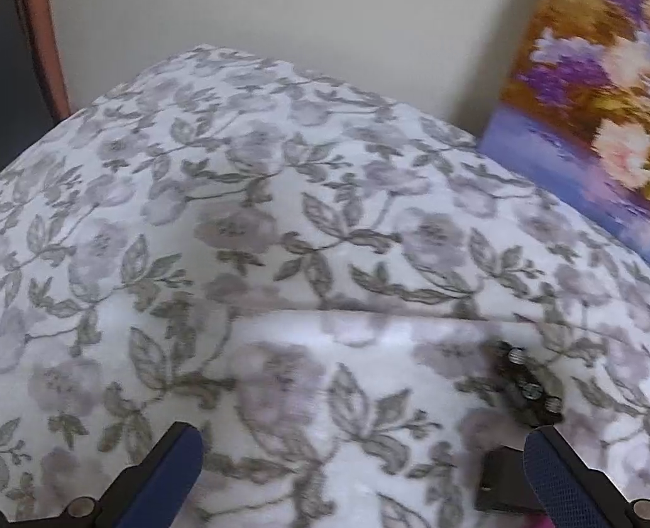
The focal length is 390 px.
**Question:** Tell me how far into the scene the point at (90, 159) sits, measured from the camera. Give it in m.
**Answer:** Depth: 0.381 meters.

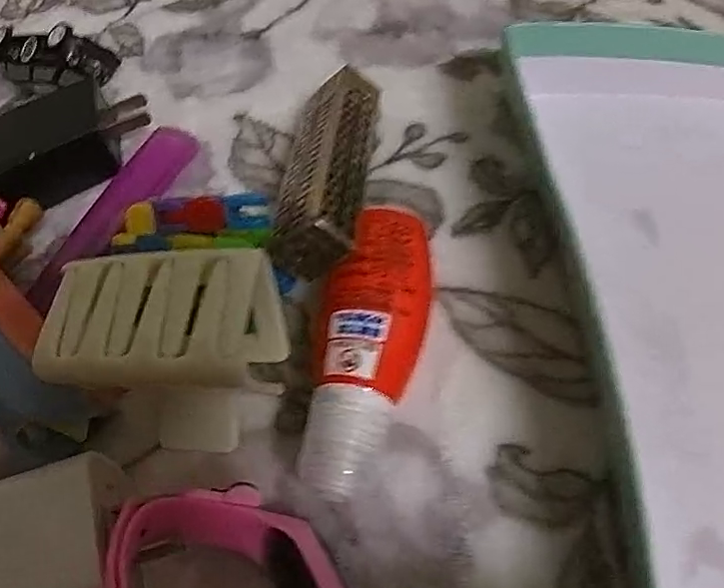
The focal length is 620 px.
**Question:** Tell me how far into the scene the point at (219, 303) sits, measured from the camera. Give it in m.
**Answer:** Depth: 0.122 meters.

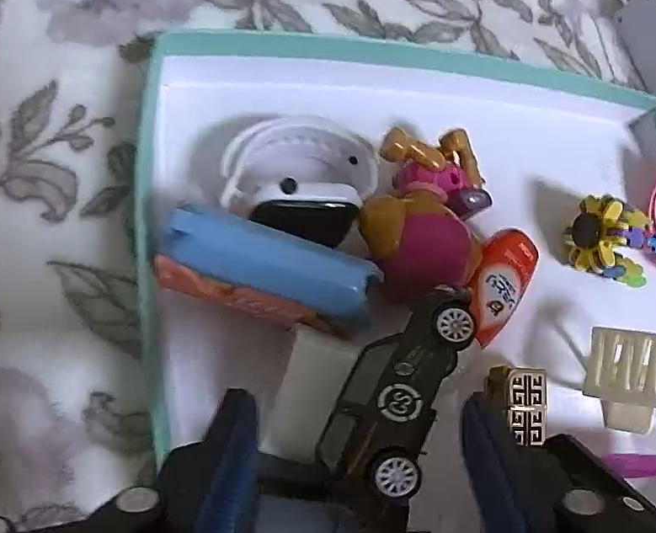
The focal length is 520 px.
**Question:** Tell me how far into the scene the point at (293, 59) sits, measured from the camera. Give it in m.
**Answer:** Depth: 0.200 meters.

